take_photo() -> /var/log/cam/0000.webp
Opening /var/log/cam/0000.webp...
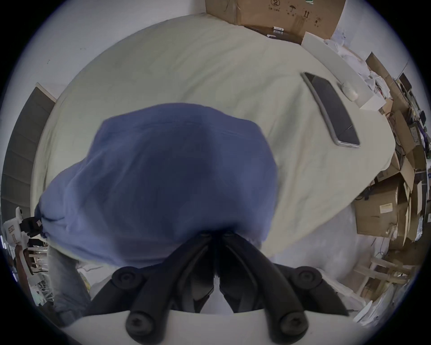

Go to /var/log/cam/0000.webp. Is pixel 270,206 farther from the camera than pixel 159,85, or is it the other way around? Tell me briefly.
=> I'd go with pixel 159,85.
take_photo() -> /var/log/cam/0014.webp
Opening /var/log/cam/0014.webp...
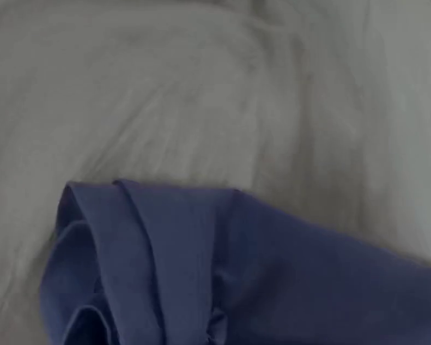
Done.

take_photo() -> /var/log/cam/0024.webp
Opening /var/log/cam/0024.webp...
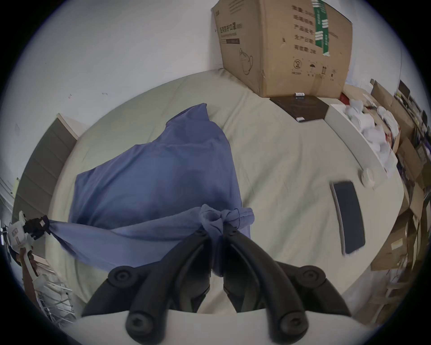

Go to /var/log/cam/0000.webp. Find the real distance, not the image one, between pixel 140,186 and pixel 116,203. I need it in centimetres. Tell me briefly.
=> About 3.8 centimetres.
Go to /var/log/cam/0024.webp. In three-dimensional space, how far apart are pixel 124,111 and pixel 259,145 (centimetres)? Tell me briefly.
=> 80.7 centimetres
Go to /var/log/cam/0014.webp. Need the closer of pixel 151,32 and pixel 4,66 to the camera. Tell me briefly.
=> Pixel 4,66 sits closer.
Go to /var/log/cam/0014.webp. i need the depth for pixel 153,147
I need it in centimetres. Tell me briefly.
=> About 12.1 centimetres.
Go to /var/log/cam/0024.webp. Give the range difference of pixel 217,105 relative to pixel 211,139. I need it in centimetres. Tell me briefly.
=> It's 9.6 centimetres deeper.
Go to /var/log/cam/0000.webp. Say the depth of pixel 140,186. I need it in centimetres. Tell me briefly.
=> Close to 11.8 centimetres.
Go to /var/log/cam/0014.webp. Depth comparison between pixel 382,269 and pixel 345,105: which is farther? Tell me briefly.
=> That would be pixel 345,105.
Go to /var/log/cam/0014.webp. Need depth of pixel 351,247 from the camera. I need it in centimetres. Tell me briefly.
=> Pixel 351,247 sits about 13.1 centimetres away.
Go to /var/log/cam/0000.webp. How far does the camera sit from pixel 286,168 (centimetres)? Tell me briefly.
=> Depth: 11.7 centimetres.
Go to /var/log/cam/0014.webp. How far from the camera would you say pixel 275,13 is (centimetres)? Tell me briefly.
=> It's 17.7 centimetres away.
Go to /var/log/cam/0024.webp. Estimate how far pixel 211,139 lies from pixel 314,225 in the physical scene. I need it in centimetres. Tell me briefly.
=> Approximately 28.7 centimetres.
